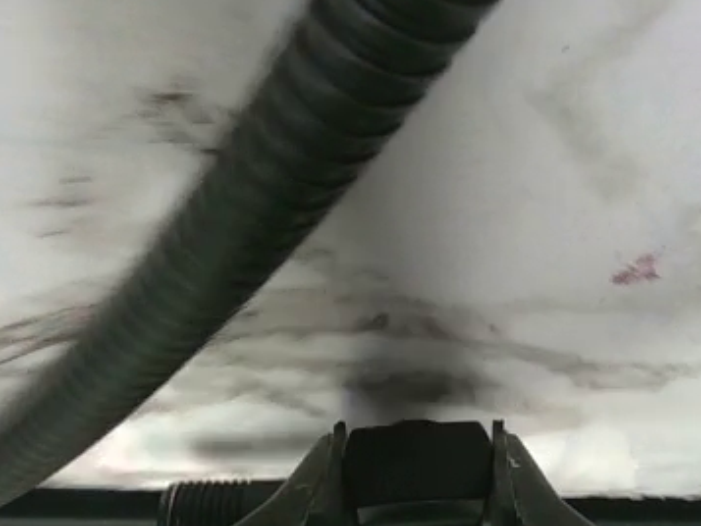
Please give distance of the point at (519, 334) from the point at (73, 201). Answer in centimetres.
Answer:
7.3 centimetres
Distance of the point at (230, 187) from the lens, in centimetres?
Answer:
8.8 centimetres
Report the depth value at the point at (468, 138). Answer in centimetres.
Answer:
9.2 centimetres
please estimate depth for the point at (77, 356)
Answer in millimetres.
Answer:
120 millimetres
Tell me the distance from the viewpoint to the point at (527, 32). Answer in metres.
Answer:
0.079 metres
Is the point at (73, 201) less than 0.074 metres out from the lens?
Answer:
No
